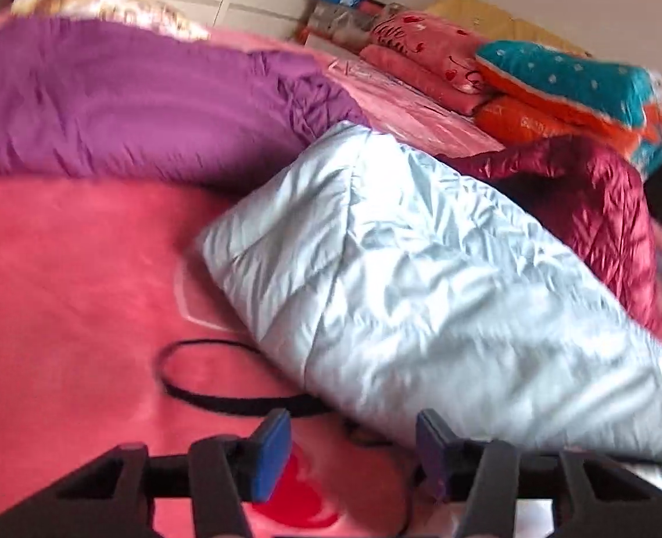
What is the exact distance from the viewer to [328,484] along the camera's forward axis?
212 millimetres

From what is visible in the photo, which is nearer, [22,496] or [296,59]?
[22,496]

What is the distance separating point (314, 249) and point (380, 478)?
13.1cm

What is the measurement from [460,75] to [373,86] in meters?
0.39

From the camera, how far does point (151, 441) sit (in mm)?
191

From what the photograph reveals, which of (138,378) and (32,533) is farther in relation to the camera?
(138,378)

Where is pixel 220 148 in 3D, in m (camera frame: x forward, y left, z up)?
(0.362, 0.095, 0.105)

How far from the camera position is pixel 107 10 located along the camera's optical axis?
0.63 metres

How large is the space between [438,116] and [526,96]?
314 mm

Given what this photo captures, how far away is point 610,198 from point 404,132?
17.90 inches

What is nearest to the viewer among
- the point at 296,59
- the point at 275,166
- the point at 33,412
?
the point at 33,412

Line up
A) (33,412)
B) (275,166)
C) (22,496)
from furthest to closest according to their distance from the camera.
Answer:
(275,166) → (33,412) → (22,496)

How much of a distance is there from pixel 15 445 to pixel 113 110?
0.867 feet

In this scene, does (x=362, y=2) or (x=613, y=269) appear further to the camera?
(x=362, y=2)

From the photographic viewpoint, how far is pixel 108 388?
20.3 cm

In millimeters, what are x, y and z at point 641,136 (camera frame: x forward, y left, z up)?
(1042, -920, 432)

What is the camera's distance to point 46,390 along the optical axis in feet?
0.60

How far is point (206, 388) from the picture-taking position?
0.23 meters

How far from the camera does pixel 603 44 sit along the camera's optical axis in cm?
146.9

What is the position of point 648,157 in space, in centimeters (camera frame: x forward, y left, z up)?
(111.3, -100.9, 39.6)

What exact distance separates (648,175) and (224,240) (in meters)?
1.43

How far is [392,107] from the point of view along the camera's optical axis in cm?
103.2

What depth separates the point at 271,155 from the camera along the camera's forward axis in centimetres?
39.6
